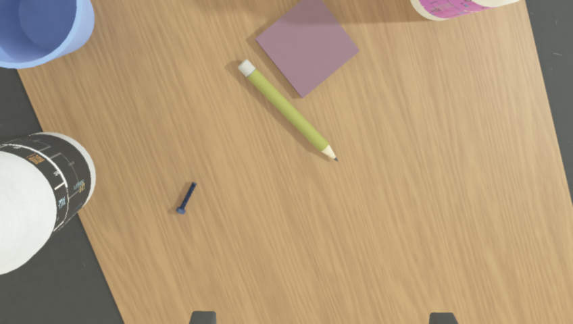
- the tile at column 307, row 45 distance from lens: 39.8cm.
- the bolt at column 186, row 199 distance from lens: 40.5cm.
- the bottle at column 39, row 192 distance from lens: 27.9cm.
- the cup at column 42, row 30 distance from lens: 37.3cm.
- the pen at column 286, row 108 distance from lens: 39.9cm.
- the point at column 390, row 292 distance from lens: 44.4cm.
